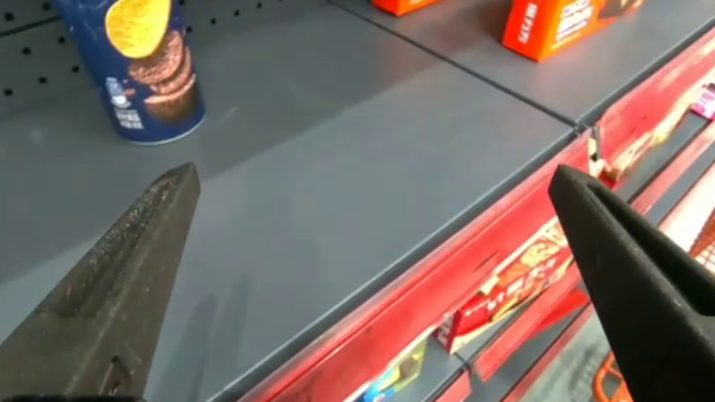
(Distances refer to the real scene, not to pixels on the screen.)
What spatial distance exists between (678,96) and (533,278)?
0.324m

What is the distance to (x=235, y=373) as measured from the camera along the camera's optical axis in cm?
20.5

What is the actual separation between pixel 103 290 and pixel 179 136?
0.257 meters

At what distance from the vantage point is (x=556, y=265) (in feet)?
2.278

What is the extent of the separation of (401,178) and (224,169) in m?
0.117

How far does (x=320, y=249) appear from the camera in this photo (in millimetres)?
254

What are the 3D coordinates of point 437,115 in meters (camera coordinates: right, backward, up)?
(0.060, -0.341, 0.064)

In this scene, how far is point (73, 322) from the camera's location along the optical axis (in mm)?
75

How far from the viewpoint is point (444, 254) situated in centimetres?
25.9

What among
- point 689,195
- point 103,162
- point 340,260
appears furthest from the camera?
point 689,195

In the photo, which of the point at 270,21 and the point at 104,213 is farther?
the point at 270,21

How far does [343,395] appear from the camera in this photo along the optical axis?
0.225m

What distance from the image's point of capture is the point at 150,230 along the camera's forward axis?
98mm

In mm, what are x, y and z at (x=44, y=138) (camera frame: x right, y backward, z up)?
(-225, -315, 45)

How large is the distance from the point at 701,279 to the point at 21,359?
4.67 inches

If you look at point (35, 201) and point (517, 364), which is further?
point (517, 364)

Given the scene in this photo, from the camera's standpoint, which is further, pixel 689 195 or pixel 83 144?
pixel 689 195

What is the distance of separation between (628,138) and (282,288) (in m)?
0.298

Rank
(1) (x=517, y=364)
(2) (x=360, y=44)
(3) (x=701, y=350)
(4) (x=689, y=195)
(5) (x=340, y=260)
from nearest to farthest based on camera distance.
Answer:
(3) (x=701, y=350) < (5) (x=340, y=260) < (2) (x=360, y=44) < (1) (x=517, y=364) < (4) (x=689, y=195)

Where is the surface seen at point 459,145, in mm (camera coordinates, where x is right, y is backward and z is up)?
(71, -316, 39)

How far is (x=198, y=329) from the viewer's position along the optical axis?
8.62 inches

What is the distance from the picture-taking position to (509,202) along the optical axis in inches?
11.25

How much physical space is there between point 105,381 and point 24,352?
0.013 m
